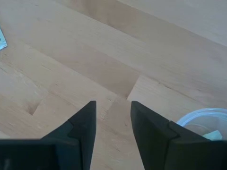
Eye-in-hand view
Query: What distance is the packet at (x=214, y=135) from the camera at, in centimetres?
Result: Somewhere near 21.2 cm.
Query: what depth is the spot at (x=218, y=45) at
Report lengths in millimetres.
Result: The depth is 245 mm.
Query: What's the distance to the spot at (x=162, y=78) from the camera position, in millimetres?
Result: It's about 237 mm away.
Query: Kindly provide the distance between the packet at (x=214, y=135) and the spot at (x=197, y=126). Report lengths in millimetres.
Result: I get 21 mm.
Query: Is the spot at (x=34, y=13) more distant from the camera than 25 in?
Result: No
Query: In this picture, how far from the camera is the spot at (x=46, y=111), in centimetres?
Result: It's about 23.1 cm away.
